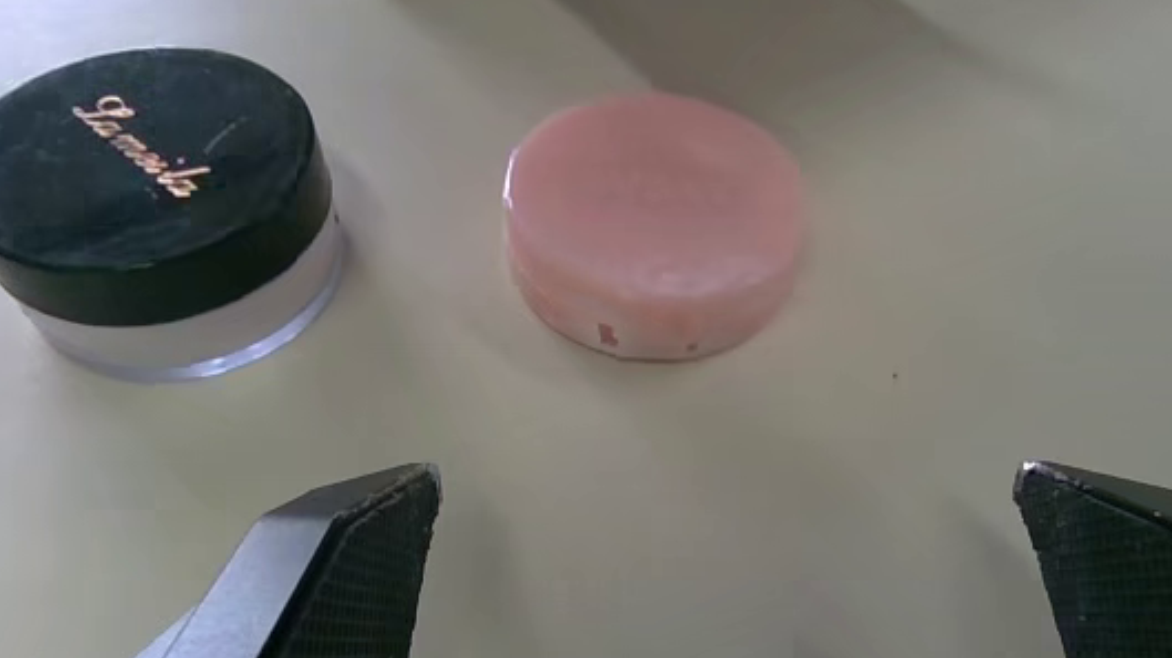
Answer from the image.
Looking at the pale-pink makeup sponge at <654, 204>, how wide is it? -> Around 2.0in.
